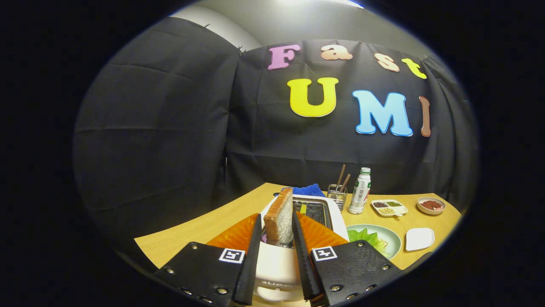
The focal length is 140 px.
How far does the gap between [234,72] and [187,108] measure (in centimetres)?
57.9

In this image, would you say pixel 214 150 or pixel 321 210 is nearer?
pixel 321 210

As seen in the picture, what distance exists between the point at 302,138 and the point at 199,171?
679 mm

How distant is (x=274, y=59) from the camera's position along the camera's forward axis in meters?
0.837

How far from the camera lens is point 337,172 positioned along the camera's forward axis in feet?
2.327

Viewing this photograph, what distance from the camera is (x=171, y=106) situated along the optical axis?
548 millimetres

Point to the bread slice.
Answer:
(279, 215)

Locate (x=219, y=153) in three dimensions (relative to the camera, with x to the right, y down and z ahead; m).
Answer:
(-0.409, -0.046, 0.934)

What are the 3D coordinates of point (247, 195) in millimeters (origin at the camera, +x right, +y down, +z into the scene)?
(-134, 190, 606)

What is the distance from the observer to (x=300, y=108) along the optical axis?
781mm

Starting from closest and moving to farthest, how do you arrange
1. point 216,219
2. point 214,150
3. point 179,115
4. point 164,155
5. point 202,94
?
point 216,219 < point 164,155 < point 179,115 < point 202,94 < point 214,150

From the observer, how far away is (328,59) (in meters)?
0.685

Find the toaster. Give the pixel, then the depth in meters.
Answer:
(336,215), 0.183 meters

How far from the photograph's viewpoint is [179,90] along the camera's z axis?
0.561 metres

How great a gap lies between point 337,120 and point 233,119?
2.319ft

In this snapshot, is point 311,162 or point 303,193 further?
point 311,162

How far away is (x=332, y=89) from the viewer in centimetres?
70.2

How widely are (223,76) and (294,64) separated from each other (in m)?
0.544

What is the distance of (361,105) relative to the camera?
25.08 inches
